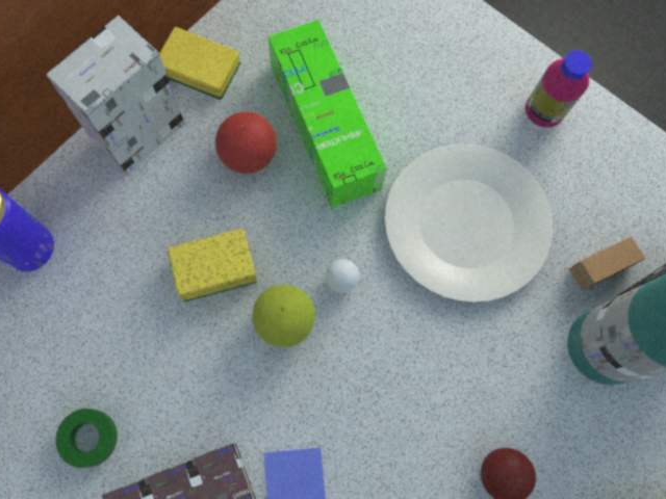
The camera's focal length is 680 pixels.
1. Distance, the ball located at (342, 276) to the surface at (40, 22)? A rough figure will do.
approx 48 cm
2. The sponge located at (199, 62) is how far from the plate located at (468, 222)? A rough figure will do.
About 39 cm, straight-line.
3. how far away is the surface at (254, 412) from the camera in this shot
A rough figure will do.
Maybe 77 cm.
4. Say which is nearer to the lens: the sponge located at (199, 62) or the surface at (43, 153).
Should be the sponge located at (199, 62).
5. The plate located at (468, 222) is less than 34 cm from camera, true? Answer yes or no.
No
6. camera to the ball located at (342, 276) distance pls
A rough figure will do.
Looks like 77 cm.
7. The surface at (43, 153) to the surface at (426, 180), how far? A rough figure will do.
Estimated: 57 cm.
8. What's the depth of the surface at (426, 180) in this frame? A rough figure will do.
84 cm.
